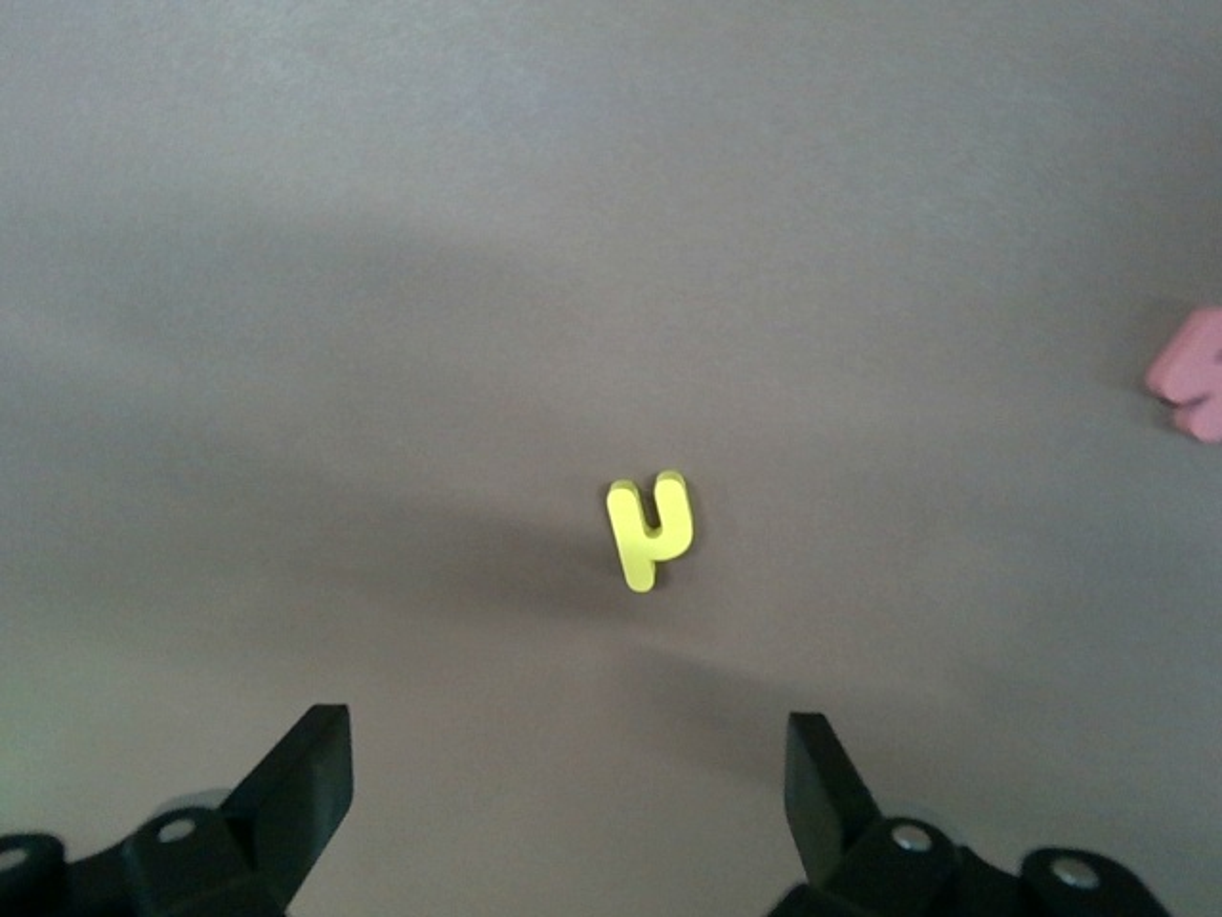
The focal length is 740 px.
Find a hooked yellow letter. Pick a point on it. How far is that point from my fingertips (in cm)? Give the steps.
Where the fingertips would meet: pixel (570, 746), depth ≈ 16.4 cm
Hooked yellow letter: pixel (648, 535), depth ≈ 22.1 cm
Ahead = object depth − fingertip depth = 22.1 − 16.4 = 5.7 cm
Right of the fingertips ≈ 2.0 cm
Down from the fingertips ≈ -4.2 cm
Total distance = √(ahead² + right² + down²) = √(5.7² + 2.0² + (-4.2)²) = 7.4 cm
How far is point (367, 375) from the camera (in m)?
0.221
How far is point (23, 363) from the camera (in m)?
0.231
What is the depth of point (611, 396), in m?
0.216
